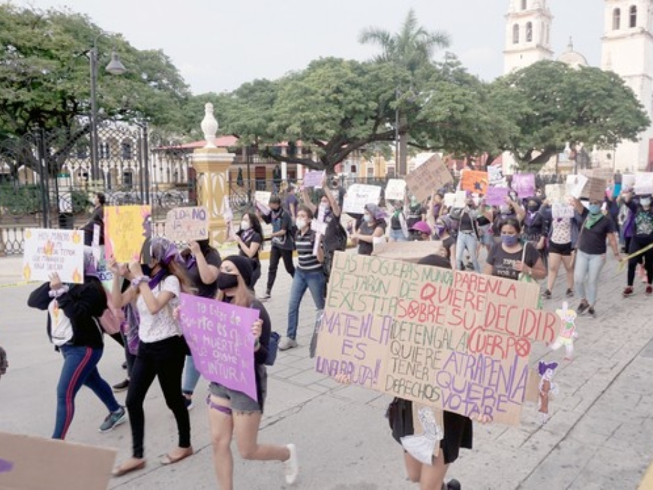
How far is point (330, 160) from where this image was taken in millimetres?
33512

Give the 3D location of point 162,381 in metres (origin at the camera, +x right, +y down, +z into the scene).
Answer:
(-1.11, 0.93, 4.08)

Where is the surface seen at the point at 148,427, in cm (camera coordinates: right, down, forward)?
(-145, 148, 491)

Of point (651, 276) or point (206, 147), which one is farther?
point (206, 147)

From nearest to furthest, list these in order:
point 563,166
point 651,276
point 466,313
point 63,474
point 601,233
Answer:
point 63,474, point 466,313, point 601,233, point 651,276, point 563,166

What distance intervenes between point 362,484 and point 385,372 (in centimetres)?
116

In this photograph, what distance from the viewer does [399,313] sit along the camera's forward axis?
3178mm

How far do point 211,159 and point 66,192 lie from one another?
4.35m

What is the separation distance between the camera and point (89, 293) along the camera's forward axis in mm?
4212

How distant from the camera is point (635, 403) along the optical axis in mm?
5151

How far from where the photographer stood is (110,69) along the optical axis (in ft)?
52.7

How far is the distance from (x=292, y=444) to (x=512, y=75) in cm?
5192

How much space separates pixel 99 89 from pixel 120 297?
931 inches

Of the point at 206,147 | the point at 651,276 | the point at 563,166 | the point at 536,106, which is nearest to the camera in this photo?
the point at 651,276

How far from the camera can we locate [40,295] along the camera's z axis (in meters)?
4.32

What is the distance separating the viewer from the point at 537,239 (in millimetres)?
9720

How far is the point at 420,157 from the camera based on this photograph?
4441cm

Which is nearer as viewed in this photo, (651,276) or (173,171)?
(651,276)

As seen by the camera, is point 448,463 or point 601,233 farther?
point 601,233

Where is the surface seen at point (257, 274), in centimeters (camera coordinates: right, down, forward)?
(-54, 24, 477)

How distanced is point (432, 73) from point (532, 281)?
90.6ft

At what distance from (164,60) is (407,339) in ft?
100

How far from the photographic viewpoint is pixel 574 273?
27.6 feet
